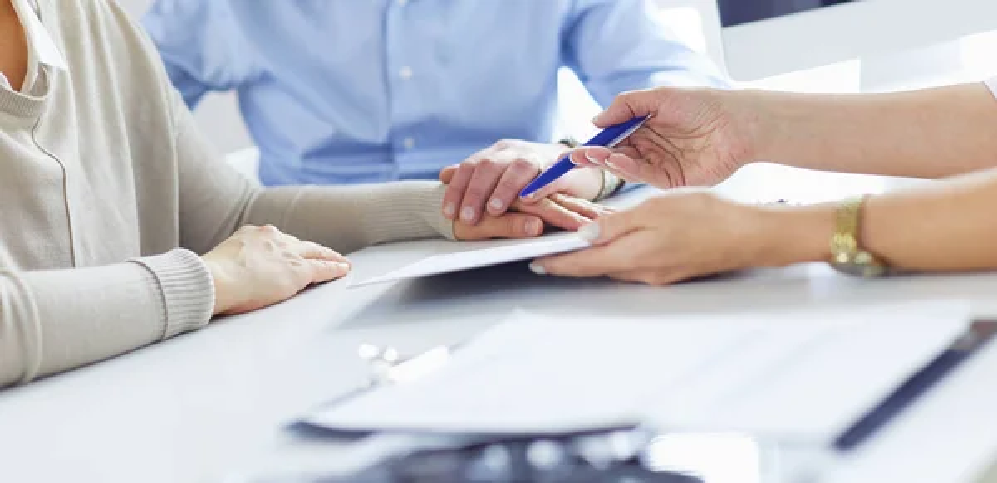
Q1. Estimate depth: the document on table located at <665, 374>. Report lengths in m. Format: JSON
A1. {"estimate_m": 0.99}

Q2. Measure the blue pen located at <599, 140> to the shirt cuff located at <181, 289>, straight line. Report lengths in m. Format: JSON
A2. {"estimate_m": 0.38}

Q3. camera to the shirt cuff located at <181, 289> distance pls
Report lengths in m. Format: JSON
A3. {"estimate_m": 1.28}

